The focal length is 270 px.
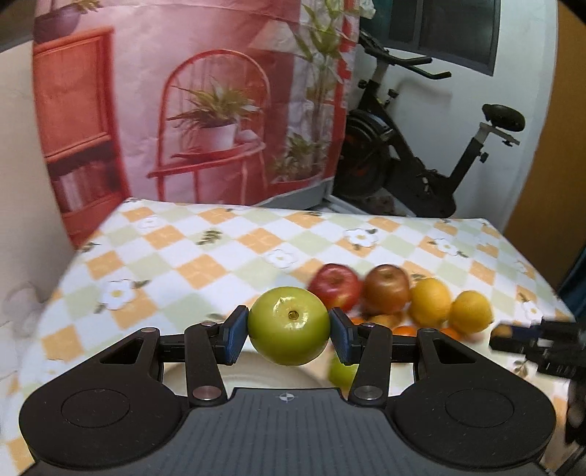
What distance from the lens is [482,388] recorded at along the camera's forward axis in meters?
0.049

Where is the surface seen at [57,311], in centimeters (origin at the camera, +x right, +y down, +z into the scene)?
(-30.9, 8.5, 26.3)

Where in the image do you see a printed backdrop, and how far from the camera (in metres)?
(183, 110), 0.671 metres

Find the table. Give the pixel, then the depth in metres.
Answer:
(205, 264), 0.376 metres

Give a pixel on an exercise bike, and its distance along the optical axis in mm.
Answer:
[421,165], 1003 mm

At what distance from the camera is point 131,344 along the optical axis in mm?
83

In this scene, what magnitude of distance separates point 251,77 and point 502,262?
87.4 centimetres

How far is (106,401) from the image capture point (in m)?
0.048

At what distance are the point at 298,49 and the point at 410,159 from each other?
72.4 cm

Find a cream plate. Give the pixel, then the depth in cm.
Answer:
(238, 377), 23.8 cm

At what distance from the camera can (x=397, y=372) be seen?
260 mm

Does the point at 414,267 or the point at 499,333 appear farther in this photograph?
the point at 414,267

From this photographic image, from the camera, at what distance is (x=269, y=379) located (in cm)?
23.8

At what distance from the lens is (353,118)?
4.179 ft

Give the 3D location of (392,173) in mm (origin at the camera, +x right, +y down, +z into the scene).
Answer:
(537, -380, 1297)

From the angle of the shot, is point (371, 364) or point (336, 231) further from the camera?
point (336, 231)

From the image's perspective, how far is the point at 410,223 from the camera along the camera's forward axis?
0.526 meters

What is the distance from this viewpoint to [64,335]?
239mm

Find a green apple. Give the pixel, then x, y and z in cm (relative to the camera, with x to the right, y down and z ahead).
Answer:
(289, 322), at (0.1, 3.6, 13.0)

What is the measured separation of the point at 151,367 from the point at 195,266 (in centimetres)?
31.3

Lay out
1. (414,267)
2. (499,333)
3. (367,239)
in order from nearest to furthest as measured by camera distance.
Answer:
1. (499,333)
2. (414,267)
3. (367,239)

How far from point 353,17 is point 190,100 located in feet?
2.818
